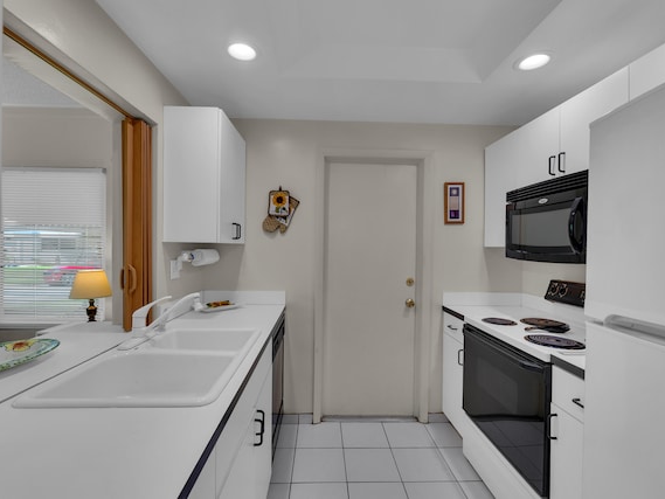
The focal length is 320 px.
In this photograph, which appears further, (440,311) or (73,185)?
(440,311)

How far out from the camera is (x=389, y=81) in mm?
1867

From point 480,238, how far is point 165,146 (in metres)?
2.28

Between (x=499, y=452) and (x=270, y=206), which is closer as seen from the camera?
(x=499, y=452)

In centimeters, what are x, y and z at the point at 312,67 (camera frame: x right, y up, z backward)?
(-11, 103, -184)

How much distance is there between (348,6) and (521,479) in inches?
92.5

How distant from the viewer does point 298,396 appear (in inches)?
99.1

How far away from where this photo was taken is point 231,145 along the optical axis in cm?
209

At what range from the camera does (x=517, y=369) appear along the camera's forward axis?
1.56 m

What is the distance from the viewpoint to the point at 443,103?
2.16 meters

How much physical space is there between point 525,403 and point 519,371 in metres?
0.14

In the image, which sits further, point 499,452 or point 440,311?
point 440,311

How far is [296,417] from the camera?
8.25 feet

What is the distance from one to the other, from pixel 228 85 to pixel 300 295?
1.50 meters

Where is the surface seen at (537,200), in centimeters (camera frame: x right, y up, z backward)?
(113, 27, -179)

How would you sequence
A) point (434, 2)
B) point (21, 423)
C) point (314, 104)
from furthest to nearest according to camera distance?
point (314, 104) → point (434, 2) → point (21, 423)

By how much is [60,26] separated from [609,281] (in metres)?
1.90

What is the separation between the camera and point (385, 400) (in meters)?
2.60

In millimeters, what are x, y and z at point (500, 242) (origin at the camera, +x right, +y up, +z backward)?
(1211, 50, -2340)

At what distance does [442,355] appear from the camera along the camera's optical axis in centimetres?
253

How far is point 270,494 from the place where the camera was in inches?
69.6

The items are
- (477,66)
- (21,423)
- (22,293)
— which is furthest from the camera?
(477,66)

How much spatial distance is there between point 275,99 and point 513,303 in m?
2.32
